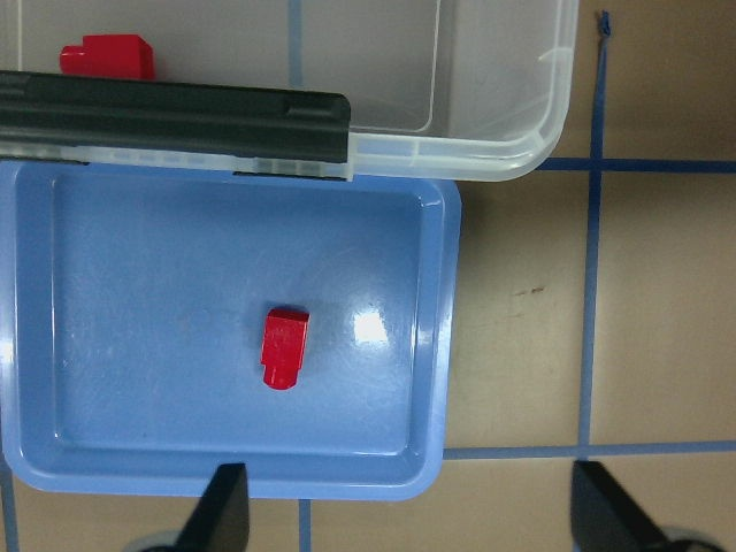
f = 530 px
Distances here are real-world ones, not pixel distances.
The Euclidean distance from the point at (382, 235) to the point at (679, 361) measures 10.7 inches.
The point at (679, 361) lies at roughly 17.5 inches from the camera.
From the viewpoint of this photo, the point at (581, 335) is 17.2 inches away.
